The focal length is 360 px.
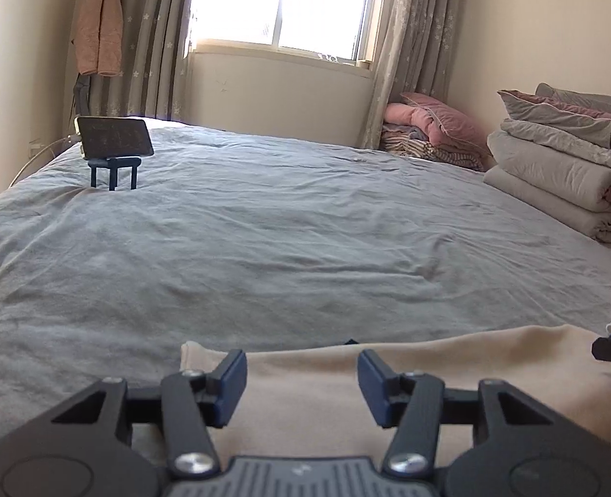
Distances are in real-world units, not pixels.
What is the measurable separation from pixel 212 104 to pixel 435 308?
2236mm

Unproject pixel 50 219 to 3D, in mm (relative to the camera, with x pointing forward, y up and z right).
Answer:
(357, 39, -303)

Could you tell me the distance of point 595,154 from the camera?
943 mm

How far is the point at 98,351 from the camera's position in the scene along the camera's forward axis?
7.93 inches

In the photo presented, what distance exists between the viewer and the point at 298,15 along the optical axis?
2224 millimetres

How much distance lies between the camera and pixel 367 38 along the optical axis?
2374 mm

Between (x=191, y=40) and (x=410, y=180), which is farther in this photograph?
(x=191, y=40)

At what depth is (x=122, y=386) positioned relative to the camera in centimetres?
8.5

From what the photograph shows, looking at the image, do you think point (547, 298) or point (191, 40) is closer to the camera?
point (547, 298)

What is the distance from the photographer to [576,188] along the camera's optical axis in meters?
0.963

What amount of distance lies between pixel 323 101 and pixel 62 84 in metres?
1.758

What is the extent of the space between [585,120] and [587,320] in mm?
1088

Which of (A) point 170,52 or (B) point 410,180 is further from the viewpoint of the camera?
(A) point 170,52

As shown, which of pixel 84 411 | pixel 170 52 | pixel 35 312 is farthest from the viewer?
pixel 170 52

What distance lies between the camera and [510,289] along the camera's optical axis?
41.4 centimetres

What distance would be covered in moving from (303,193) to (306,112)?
75.67 inches

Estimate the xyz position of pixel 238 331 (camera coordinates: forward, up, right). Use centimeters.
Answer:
(25.8, -6.0, -4.9)

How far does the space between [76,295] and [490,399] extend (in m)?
0.283

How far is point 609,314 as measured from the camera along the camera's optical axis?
1.335 ft

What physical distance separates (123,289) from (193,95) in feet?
7.230

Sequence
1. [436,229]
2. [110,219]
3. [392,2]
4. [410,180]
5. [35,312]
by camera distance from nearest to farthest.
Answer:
[35,312]
[110,219]
[436,229]
[410,180]
[392,2]

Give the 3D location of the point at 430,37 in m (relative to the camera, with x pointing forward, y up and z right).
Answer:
(2.276, 1.587, 0.930)

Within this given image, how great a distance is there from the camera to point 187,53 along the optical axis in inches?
76.22
